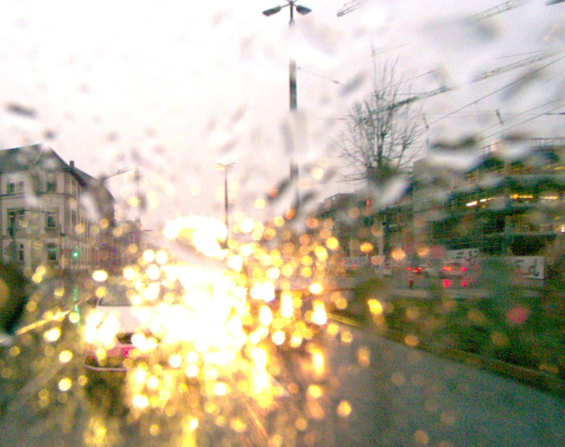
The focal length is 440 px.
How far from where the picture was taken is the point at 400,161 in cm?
1319

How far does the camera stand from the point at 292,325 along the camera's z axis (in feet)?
38.1

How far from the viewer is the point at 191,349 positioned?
593 centimetres

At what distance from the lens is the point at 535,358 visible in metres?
7.95

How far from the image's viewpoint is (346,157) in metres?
14.3

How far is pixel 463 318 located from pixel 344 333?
155 inches

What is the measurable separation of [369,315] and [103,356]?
917 cm

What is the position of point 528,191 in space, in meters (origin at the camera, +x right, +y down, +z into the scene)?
(35.42, -4.12, 81.24)

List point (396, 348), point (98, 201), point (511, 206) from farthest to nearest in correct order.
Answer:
point (511, 206) → point (98, 201) → point (396, 348)

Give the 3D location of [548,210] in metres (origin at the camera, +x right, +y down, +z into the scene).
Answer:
(32.92, -1.12, 70.20)

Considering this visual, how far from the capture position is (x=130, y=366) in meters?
5.26

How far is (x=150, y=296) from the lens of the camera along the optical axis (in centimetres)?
563

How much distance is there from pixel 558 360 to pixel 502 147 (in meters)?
67.0

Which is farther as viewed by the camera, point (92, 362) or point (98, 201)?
point (98, 201)

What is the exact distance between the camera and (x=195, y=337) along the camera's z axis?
619 cm

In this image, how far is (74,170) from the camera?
44721 millimetres

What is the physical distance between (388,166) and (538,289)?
14.6 metres

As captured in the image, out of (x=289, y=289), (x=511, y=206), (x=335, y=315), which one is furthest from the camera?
(x=511, y=206)

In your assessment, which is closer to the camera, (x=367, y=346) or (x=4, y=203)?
(x=367, y=346)

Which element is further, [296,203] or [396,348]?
[296,203]

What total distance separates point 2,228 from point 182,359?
4678 cm

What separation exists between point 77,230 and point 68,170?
6.97 m

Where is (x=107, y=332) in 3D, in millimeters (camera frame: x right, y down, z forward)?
(-2384, 1470, 5548)
